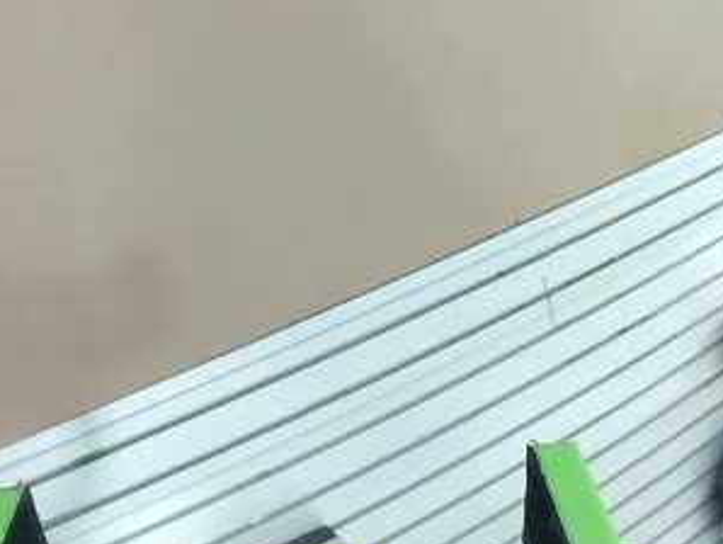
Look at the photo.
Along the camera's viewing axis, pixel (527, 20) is 43.8 cm out.
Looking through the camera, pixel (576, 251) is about 65.3 cm away.
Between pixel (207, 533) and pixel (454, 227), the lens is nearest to pixel (454, 227).
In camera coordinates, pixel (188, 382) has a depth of 53.3 cm.
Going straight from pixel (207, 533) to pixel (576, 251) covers 33.6 cm.
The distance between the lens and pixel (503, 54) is 43.4 cm.
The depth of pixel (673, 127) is 49.8 cm.
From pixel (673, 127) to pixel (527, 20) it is 12.5 cm.
